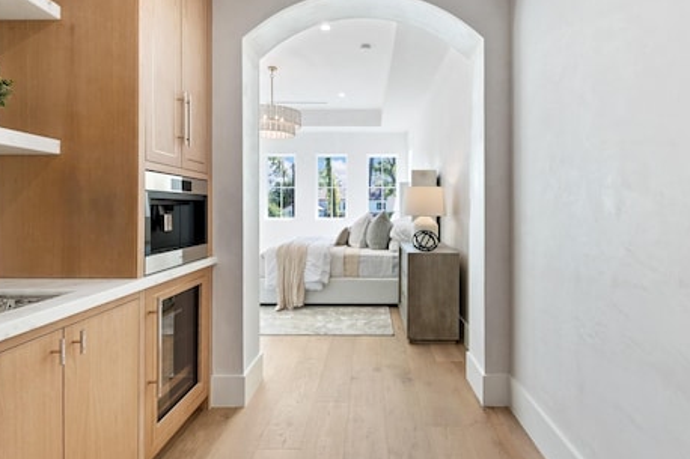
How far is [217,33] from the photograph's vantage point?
2754mm

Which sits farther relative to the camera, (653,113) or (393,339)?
(393,339)

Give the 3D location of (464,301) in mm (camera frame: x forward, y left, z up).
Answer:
(4200, -1074, -642)

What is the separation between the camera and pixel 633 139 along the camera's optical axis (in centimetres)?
141

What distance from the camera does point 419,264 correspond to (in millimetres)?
4073

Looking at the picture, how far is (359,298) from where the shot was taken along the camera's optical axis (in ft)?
17.9

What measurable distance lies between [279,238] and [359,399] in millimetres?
6807

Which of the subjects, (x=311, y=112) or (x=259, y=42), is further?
(x=311, y=112)

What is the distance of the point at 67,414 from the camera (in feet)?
4.88

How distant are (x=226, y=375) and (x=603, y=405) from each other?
1.99m

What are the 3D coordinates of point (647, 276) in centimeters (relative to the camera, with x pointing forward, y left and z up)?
(135, -89, -14)

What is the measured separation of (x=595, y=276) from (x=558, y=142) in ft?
2.09

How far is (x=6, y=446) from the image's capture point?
125 centimetres

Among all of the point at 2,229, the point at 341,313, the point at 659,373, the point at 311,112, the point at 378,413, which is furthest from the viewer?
the point at 311,112

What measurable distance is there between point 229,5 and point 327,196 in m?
6.71

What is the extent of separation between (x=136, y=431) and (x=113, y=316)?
50cm

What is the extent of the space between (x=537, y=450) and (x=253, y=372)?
1.66m

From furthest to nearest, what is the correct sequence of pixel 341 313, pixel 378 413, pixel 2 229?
pixel 341 313 → pixel 378 413 → pixel 2 229

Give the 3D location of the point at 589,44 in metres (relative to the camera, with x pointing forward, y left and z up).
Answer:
(1.68, -0.91, 0.69)

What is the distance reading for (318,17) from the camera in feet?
9.80

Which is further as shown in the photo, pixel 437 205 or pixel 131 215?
pixel 437 205

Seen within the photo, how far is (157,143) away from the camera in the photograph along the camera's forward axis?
2.10 metres

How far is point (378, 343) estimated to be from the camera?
404 cm
